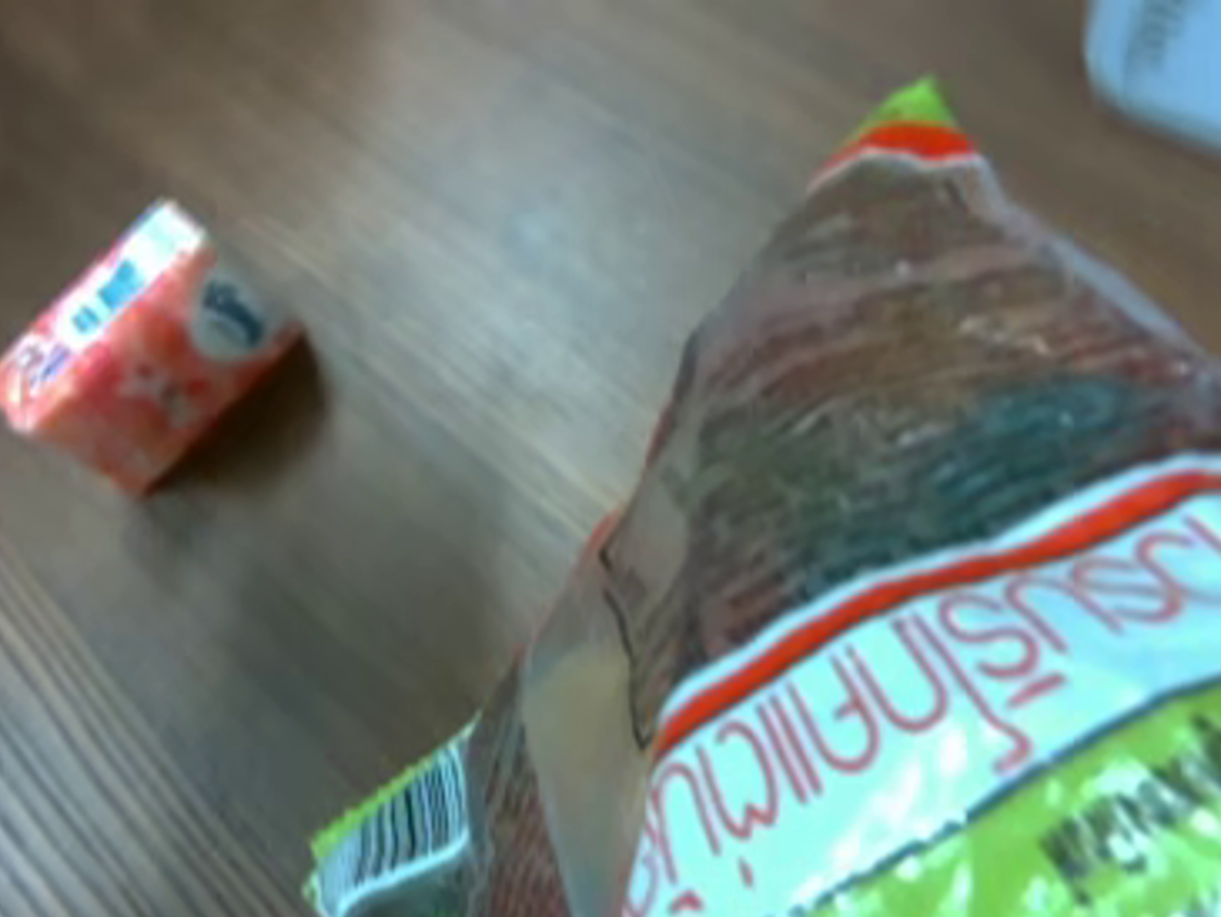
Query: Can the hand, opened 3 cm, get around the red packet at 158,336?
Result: No
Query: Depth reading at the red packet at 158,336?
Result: 29.7 cm
